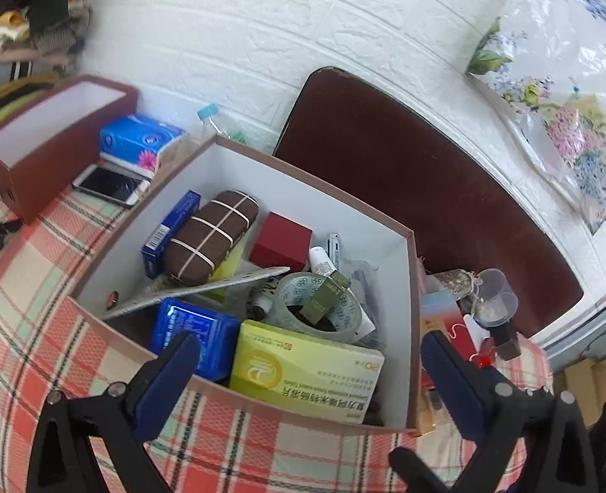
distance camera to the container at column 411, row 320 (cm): 26.4
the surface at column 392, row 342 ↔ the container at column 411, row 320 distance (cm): 3.4
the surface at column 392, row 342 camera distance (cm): 27.2
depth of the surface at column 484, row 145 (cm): 31.7
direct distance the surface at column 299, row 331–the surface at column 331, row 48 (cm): 34.9
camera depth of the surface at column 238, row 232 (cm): 31.1
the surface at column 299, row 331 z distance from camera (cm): 21.6
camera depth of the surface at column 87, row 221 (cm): 28.1
